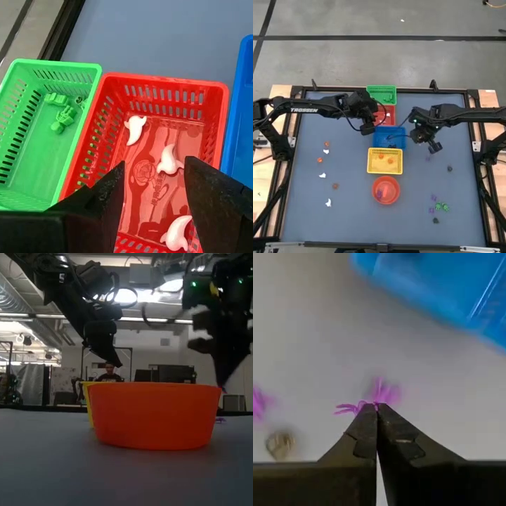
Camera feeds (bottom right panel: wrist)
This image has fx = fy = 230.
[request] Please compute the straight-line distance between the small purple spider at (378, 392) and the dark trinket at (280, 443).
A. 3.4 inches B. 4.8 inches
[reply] A
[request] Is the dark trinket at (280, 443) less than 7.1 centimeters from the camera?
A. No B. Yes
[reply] A
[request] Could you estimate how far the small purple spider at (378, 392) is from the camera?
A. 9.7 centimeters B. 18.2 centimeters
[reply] B
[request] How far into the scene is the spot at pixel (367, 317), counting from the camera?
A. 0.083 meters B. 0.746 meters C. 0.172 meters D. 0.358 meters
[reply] C
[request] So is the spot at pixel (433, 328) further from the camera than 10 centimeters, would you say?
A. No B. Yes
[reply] B
